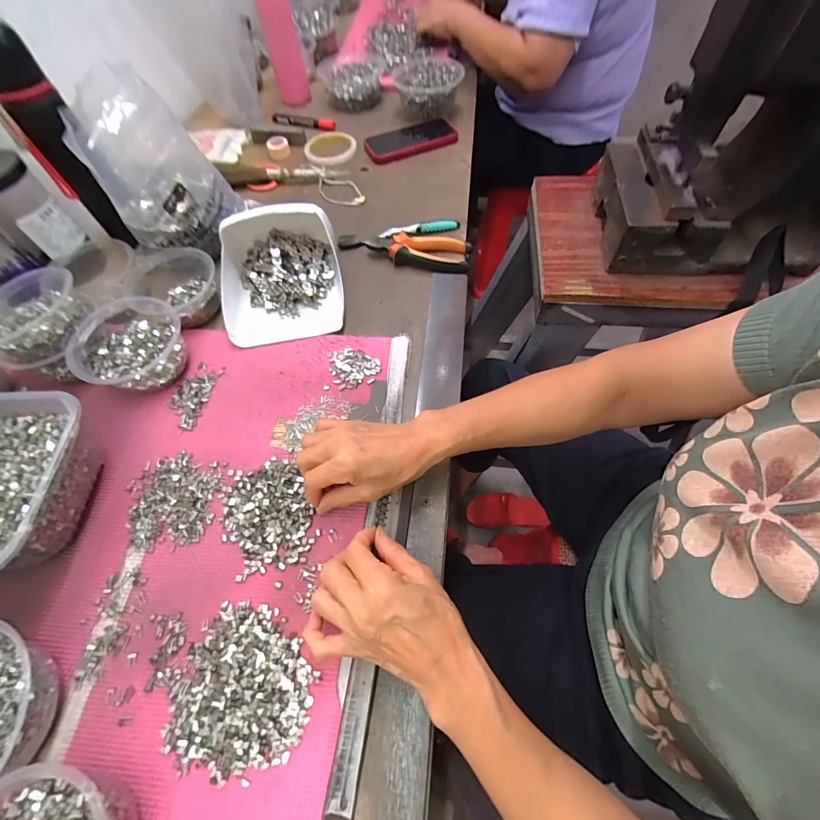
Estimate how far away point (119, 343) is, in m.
0.42
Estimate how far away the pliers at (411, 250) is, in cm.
55.7
